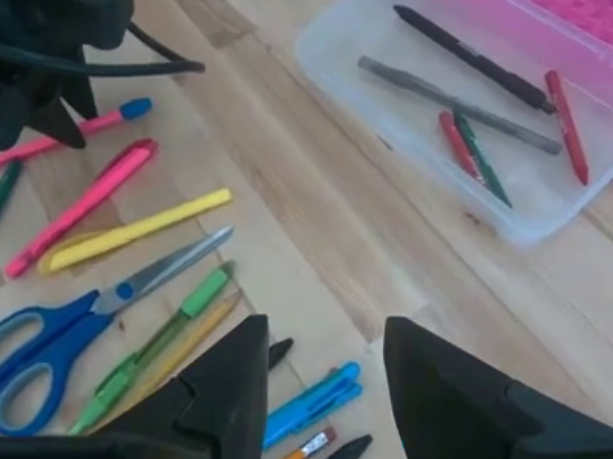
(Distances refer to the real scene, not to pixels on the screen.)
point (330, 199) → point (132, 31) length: 24 cm
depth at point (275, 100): 38 cm
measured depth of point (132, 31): 43 cm
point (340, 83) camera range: 37 cm
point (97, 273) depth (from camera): 33 cm
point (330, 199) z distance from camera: 34 cm
